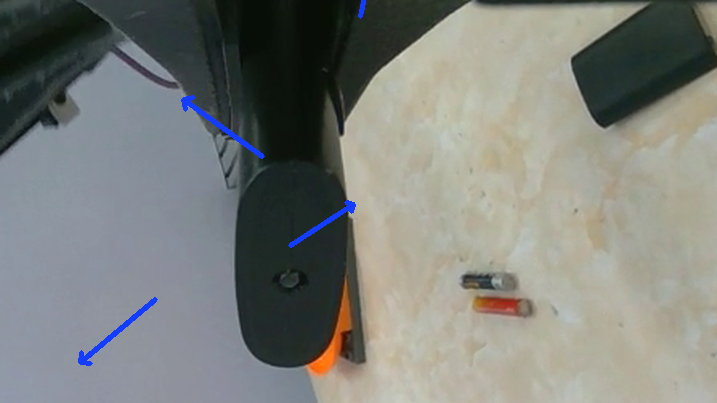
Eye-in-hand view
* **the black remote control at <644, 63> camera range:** 30.5 cm.
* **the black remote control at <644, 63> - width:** 3.7 cm.
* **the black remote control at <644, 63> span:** 5.9 cm.
